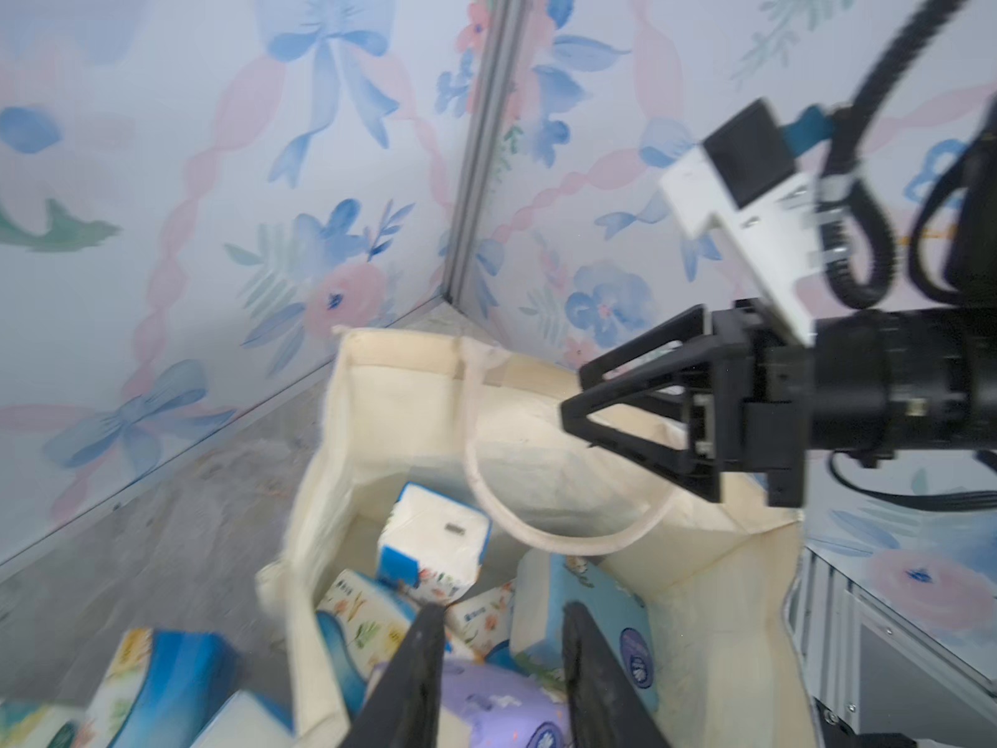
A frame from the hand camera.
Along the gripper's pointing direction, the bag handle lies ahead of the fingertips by 0.231 m.
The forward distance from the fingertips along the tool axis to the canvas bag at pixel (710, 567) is 0.183 m.
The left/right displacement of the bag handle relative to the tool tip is 0.017 m to the left.
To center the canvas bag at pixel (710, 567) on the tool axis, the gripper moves 0.172 m to the right and 0.200 m down.
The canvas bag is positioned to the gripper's right.
